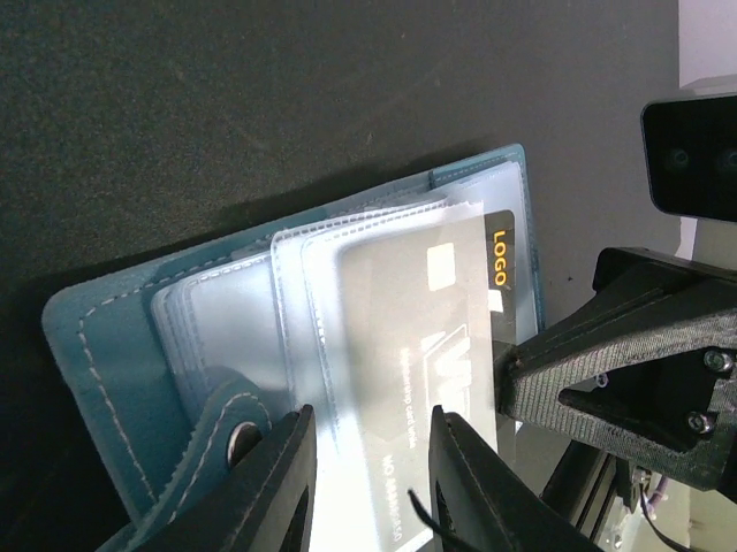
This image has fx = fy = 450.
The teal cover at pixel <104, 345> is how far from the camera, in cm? 7.0
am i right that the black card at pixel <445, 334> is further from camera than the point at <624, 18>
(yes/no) No
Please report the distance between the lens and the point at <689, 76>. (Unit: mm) 525
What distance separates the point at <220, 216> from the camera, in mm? 88
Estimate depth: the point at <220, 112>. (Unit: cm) 8.7
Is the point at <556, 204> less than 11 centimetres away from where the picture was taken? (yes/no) No
